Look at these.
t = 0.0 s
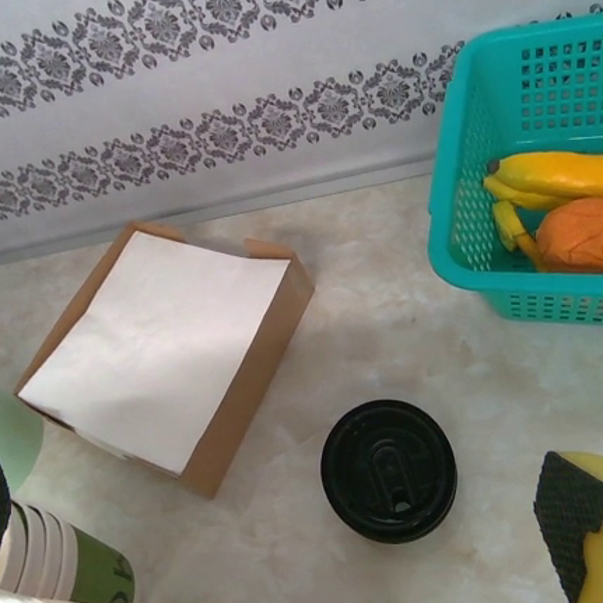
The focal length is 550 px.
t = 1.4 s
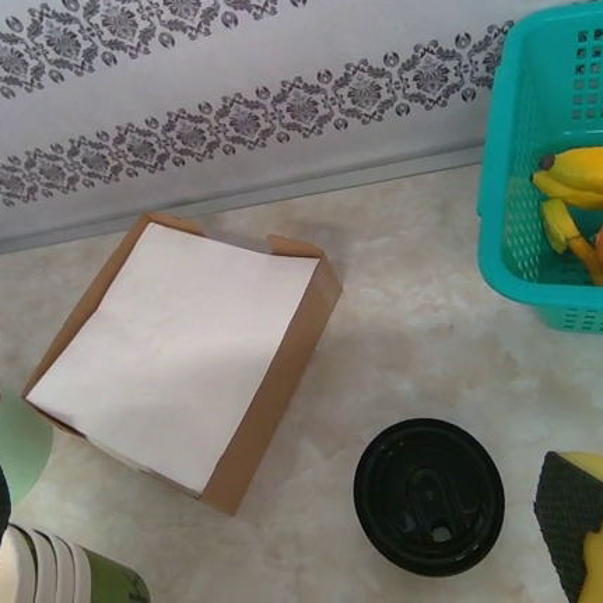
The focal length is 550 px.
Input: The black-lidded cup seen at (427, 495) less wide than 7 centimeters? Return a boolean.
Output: false
